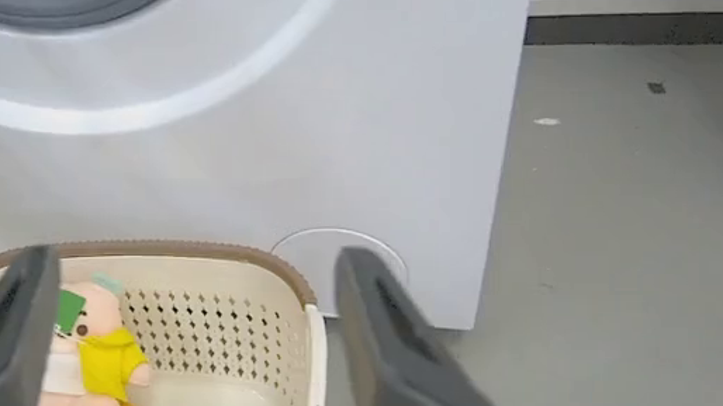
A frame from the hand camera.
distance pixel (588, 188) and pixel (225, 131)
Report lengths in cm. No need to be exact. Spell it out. Forty-five centimetres.
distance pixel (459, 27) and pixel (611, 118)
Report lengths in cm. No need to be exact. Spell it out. Fifty-one centimetres.
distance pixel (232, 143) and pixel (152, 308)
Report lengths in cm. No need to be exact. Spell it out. Sixteen centimetres.
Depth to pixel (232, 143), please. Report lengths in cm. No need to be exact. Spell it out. Fifty centimetres.
